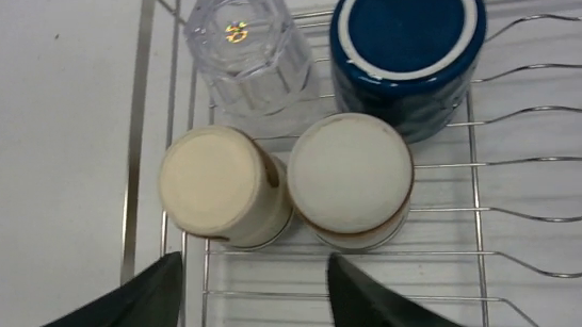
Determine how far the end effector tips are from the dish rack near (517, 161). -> roughly 247 mm
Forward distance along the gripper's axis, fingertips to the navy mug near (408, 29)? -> roughly 132 mm
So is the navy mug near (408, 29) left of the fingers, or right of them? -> right
